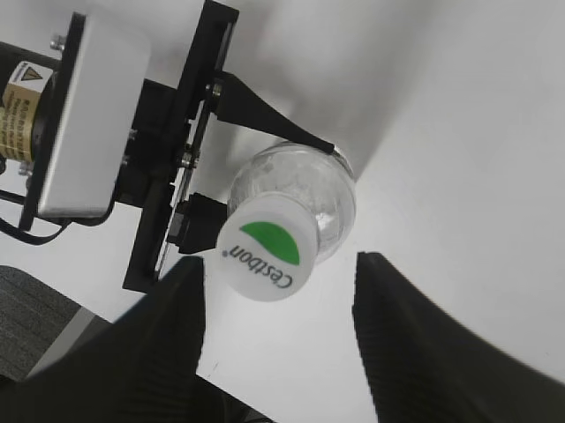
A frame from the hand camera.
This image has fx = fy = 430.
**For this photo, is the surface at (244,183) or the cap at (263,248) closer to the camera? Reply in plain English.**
The cap at (263,248), it seems.

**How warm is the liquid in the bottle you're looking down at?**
I can't tell how warm it is from a photo.

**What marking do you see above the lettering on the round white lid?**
There's a green leaf-like shape printed on it.

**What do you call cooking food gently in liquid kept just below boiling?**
Simmering.

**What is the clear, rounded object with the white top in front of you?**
It's a clear plastic bottle with a white cap, seen from above.

